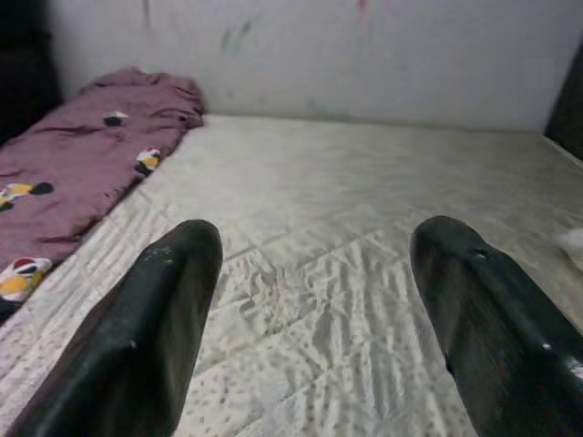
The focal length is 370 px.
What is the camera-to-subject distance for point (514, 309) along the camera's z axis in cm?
6.2

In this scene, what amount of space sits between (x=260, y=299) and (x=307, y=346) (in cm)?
11.6

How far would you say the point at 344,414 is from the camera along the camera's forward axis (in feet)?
1.486

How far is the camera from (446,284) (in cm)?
8.4

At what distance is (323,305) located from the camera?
0.604 m

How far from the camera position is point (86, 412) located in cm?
5.4

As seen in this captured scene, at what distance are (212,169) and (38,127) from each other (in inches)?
22.85

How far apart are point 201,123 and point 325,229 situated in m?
0.711

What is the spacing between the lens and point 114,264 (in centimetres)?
67.3

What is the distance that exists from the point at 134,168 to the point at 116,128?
255 mm

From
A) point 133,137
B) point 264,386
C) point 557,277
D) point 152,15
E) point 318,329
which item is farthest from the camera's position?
point 152,15

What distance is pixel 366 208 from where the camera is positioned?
0.863 metres

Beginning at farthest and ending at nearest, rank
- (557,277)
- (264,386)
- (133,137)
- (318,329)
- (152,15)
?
(152,15) > (133,137) > (557,277) > (318,329) > (264,386)

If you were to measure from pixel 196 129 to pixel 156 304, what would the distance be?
1267mm

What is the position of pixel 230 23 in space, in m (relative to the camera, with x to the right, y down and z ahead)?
(-0.213, -0.659, 1.255)

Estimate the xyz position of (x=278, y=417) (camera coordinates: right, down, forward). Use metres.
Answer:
(-0.019, 0.241, 0.447)

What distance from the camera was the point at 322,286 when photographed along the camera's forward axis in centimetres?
64.1

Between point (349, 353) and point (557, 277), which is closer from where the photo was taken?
point (349, 353)

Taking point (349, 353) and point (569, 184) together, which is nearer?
point (349, 353)

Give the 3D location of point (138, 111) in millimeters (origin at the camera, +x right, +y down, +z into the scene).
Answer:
(-507, -346, 1206)

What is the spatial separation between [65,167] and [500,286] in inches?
42.92

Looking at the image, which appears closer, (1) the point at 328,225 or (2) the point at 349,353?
(2) the point at 349,353

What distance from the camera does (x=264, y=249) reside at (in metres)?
0.720
